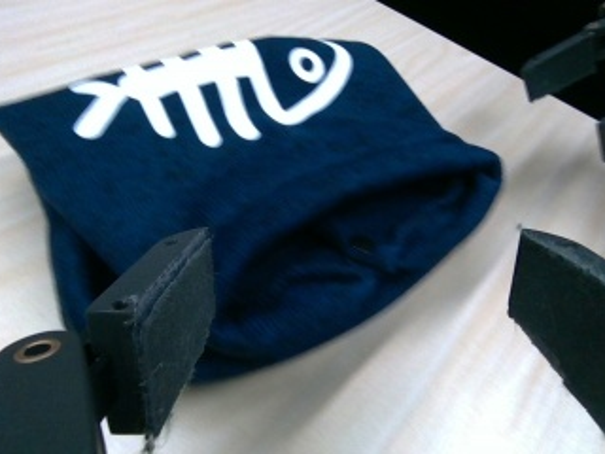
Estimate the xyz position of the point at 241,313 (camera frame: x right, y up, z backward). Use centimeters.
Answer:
(-2.0, -2.8, -13.6)

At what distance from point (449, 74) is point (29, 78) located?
31.3 centimetres

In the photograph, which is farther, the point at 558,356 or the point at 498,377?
the point at 498,377

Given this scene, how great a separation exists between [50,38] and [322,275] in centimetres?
27.4

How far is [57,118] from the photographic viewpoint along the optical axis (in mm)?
175

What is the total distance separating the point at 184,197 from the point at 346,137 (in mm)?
81

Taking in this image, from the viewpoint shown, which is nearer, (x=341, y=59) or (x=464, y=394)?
(x=464, y=394)

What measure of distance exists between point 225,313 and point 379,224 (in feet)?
0.277

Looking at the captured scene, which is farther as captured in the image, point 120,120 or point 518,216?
point 518,216

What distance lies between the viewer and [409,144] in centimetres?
19.1

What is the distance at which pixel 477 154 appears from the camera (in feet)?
0.624

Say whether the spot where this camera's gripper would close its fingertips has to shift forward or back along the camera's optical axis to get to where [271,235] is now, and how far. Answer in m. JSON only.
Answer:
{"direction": "forward", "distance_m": 0.029}

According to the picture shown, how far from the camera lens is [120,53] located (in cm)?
29.6

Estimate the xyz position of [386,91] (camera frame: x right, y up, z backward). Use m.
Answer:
(0.050, 0.079, -0.238)

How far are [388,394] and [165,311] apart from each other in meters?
0.127

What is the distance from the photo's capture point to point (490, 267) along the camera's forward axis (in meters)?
0.221

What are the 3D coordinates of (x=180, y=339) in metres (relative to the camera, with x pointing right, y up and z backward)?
(-0.023, -0.022, -0.080)

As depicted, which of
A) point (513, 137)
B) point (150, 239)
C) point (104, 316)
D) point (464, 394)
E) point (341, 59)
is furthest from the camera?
point (513, 137)

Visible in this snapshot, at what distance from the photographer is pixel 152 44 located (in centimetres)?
31.0

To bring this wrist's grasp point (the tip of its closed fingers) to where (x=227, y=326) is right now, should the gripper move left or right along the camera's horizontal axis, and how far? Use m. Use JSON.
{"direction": "left", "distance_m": 0.040}

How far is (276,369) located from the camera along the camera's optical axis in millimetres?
171

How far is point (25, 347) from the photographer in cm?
6.5

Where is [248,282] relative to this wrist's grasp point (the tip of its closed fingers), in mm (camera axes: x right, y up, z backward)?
(-35, -12, -30)

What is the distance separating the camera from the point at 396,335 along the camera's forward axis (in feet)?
0.616

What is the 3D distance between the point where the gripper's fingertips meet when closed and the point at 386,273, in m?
0.059

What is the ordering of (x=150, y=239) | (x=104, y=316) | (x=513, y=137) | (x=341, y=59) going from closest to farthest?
(x=104, y=316)
(x=150, y=239)
(x=341, y=59)
(x=513, y=137)

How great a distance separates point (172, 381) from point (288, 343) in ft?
0.214
